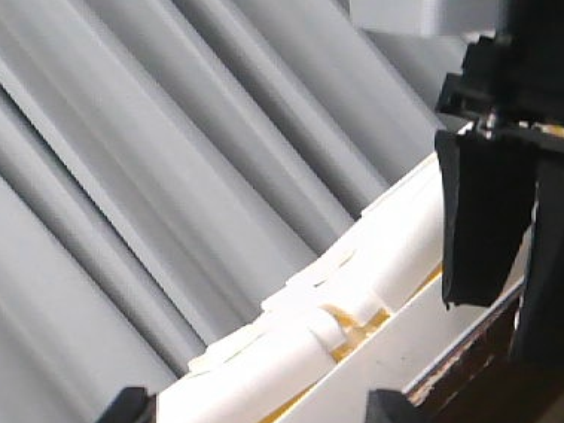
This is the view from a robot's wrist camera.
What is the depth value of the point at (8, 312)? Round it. 32 inches
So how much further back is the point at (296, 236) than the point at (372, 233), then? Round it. 22 inches
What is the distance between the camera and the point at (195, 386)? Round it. 12 inches
